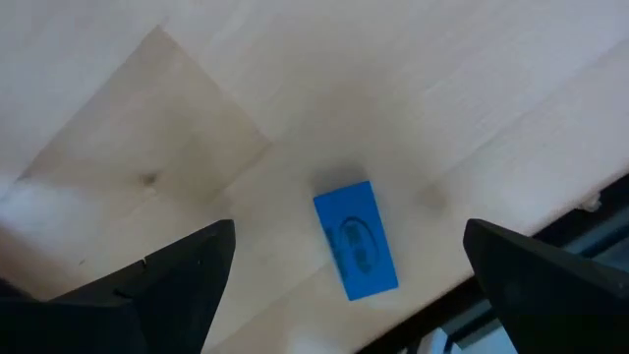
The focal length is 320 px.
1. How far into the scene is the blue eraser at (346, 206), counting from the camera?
Approx. 4.6 in
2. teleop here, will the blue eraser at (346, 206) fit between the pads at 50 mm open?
Yep
